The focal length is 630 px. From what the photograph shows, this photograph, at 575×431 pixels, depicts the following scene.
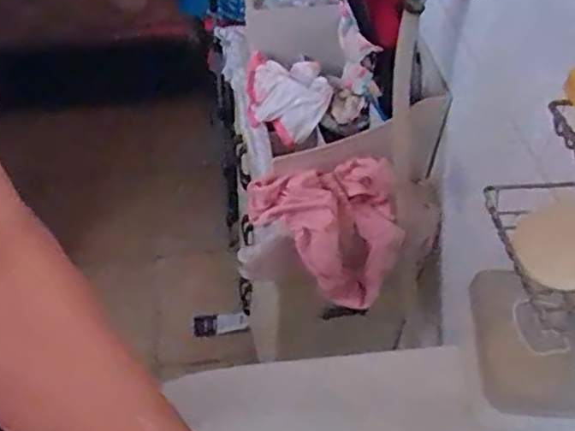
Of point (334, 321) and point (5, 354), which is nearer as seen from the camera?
point (5, 354)

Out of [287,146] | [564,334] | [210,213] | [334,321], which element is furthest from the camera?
[210,213]

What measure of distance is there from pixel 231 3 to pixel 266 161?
0.362m

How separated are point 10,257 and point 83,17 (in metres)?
1.956

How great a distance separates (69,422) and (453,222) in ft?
1.960

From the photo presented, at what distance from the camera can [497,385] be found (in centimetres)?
51.2

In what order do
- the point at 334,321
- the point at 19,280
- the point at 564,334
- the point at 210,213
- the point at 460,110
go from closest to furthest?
1. the point at 19,280
2. the point at 564,334
3. the point at 460,110
4. the point at 334,321
5. the point at 210,213

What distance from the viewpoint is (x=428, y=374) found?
0.532m

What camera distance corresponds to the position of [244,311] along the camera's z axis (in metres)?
1.385

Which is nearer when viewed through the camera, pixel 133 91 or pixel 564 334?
pixel 564 334

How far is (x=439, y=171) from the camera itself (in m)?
0.827

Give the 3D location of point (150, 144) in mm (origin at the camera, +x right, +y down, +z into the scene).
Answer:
(-410, -215, 1849)

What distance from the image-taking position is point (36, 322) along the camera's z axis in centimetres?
33.1

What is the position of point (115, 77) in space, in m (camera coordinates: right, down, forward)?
(-0.531, -0.427, 1.898)

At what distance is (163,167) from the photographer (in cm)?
182.7

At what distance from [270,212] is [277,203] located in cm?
1.6

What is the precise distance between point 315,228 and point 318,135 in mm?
127

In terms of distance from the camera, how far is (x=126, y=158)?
1836 mm

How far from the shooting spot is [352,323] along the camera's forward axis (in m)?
0.976

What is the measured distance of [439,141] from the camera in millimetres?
815

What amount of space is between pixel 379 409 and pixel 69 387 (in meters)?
0.294

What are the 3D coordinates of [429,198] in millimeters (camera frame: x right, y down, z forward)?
(194, -24, 866)

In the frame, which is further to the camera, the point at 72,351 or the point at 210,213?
the point at 210,213
